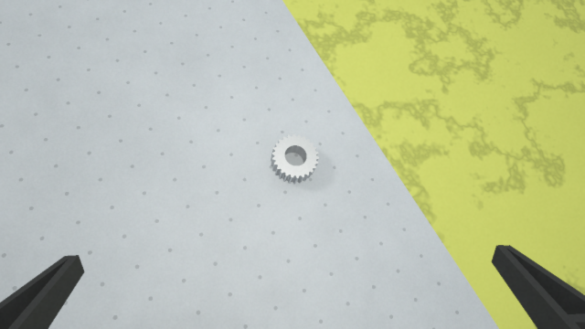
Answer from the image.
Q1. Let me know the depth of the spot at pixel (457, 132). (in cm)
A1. Roughly 21.7 cm

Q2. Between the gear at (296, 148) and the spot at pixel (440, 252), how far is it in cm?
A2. Roughly 9.3 cm

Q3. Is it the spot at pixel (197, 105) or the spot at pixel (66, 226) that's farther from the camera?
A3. The spot at pixel (197, 105)

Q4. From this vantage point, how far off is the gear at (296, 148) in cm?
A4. Roughly 19.0 cm

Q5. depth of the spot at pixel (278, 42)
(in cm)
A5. Roughly 22.0 cm

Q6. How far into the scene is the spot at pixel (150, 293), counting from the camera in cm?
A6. Roughly 16.0 cm

